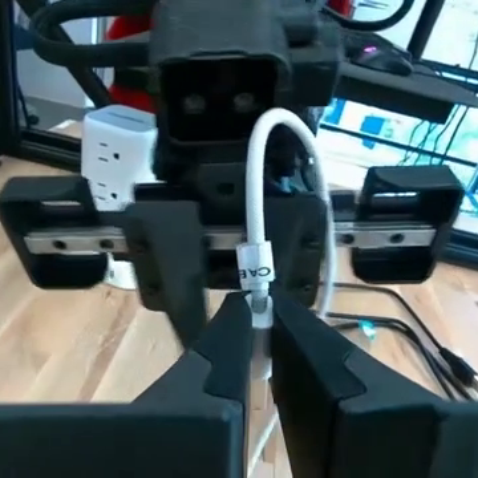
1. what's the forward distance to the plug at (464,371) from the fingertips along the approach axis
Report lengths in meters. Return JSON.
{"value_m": 0.214}
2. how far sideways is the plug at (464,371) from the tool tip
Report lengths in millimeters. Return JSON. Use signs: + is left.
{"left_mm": -201}
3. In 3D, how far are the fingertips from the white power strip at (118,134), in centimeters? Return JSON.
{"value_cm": 27.3}
